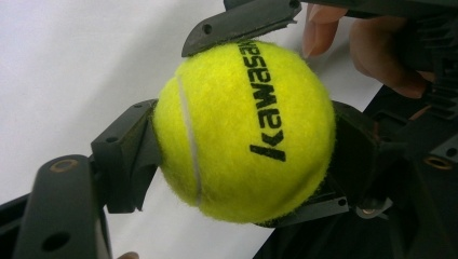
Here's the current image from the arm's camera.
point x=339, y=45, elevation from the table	0.000 metres
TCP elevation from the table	0.066 metres
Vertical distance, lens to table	0.168 metres
